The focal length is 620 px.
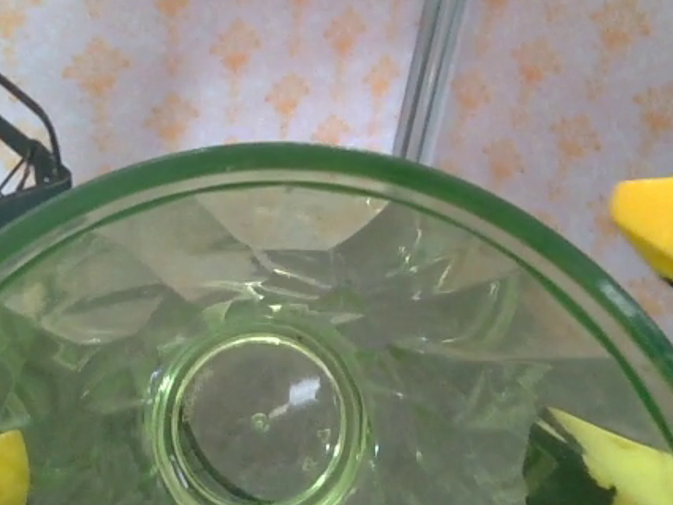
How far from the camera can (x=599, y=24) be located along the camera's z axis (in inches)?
24.70

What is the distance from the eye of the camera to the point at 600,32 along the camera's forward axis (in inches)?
24.74

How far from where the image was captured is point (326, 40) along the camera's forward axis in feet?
2.177

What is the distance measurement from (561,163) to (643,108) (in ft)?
0.349

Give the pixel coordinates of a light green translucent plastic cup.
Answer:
(258,429)

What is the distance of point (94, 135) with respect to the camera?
1.764 ft

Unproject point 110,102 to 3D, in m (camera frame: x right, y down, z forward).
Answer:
(-0.201, -0.134, 0.531)

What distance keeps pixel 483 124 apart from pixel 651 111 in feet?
0.634

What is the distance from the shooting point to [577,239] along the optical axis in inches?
28.64

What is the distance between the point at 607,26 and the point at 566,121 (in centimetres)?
10.6

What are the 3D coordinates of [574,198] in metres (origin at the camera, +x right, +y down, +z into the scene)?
(0.262, -0.061, 0.711)

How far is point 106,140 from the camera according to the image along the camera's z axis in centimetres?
55.0

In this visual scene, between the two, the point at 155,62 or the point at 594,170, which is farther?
the point at 594,170

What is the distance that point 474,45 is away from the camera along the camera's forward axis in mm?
738

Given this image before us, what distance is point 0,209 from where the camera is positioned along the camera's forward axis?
29.4 cm

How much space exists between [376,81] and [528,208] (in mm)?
236

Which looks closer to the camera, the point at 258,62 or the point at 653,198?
the point at 653,198

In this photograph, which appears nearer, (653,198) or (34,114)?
(653,198)
